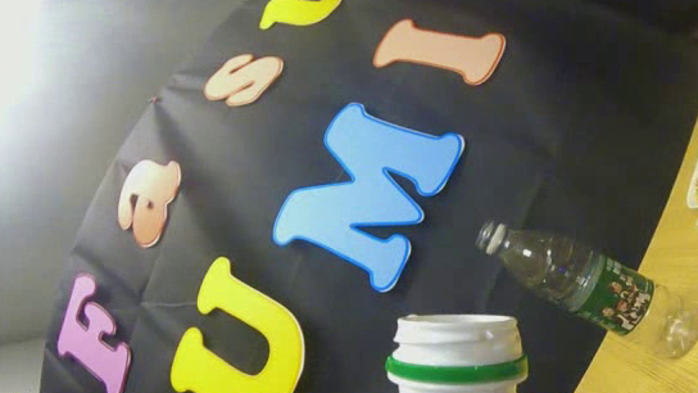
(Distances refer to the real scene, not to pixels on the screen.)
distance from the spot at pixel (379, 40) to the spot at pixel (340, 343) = 77.1 cm
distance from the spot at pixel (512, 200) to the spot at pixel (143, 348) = 86.7 cm
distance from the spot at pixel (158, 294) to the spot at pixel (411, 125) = 68.1 cm
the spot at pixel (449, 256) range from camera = 69.8 cm
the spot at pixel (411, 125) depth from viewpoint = 83.5 cm
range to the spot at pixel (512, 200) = 70.5 cm
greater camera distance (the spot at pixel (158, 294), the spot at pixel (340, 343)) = The spot at pixel (158, 294)
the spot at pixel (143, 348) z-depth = 84.2 cm
